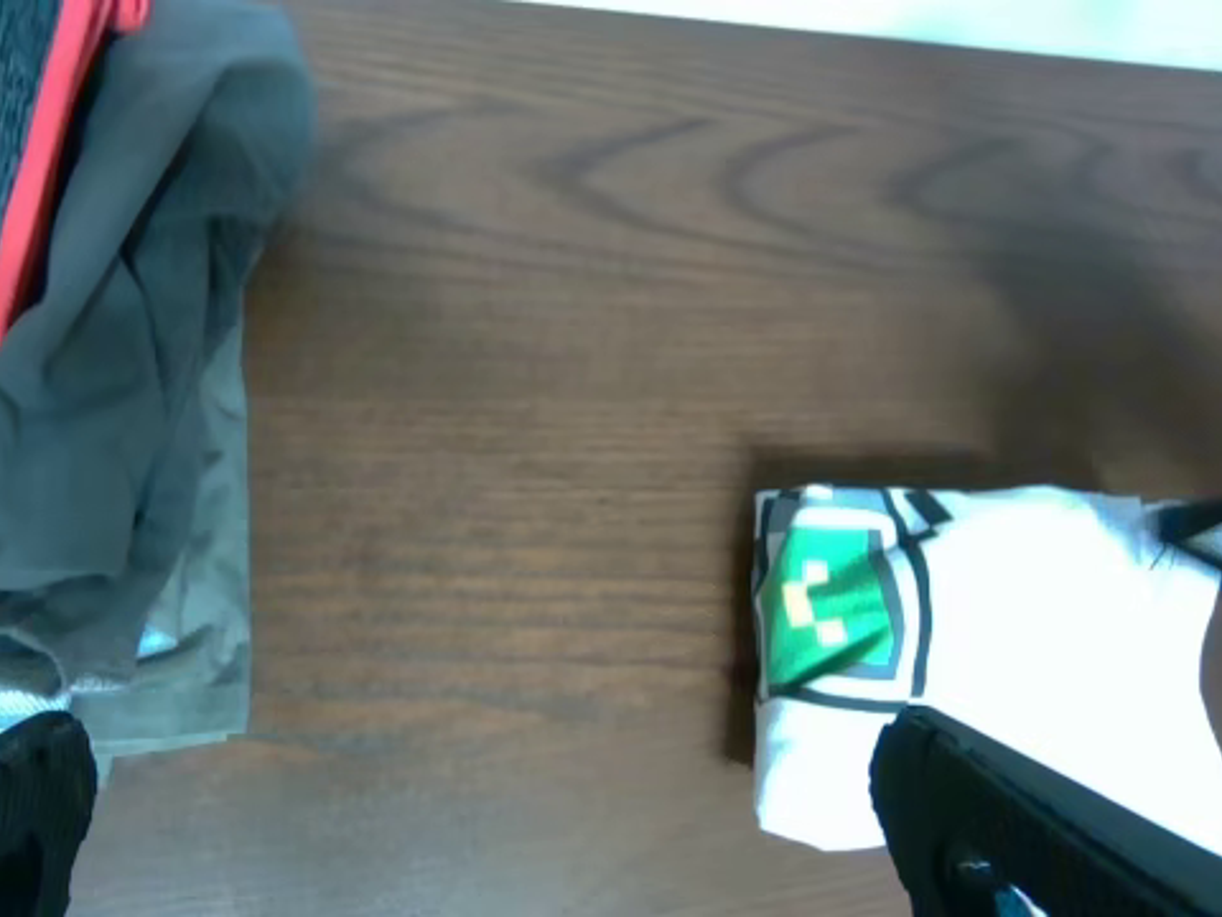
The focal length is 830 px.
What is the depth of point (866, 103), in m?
0.468
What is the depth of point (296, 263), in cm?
35.5
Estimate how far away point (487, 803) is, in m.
0.316
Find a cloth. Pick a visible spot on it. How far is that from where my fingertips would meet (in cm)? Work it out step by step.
Where the fingertips would meet: at (480, 752), depth ≈ 9.5 cm
Cloth: at (999, 607), depth ≈ 31.6 cm
Ahead = object depth - fingertip depth = 31.6 - 9.5 = 22.1 cm
Right of the fingertips ≈ 19.8 cm
Down from the fingertips ≈ 2.3 cm
Straight-line distance = sqrt(ahead^2 + right^2 + down^2) = sqrt(22.1^2 + 19.8^2 + 2.3^2) = 29.8 cm
